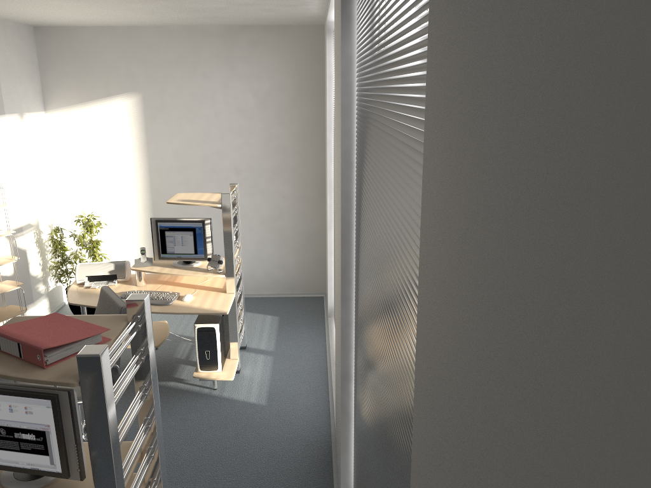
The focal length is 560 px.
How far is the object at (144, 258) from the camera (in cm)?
485.5
